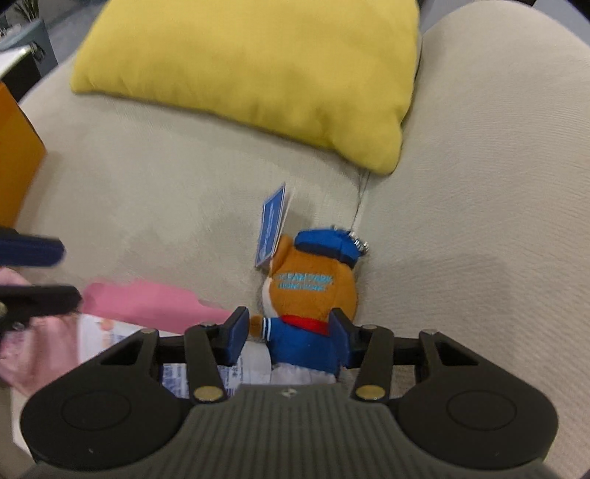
The distance from the camera to the spot at pixel x=267, y=458 is 0.038 m.
The spot at pixel x=190, y=292 has a depth from the camera of 0.187 m.
From the spot at pixel x=219, y=330 to the spot at pixel x=190, y=292 it is 0.100 m.
Looking at the spot at pixel x=79, y=287 and the spot at pixel x=219, y=330, the camera sits closer to the spot at pixel x=219, y=330.
The spot at pixel x=359, y=39 appears at a camera distance of 0.200 m.
The depth of the spot at pixel x=210, y=243 is 0.214 m.
As far as I can tell, the spot at pixel x=80, y=265 is 0.182 m from the camera.
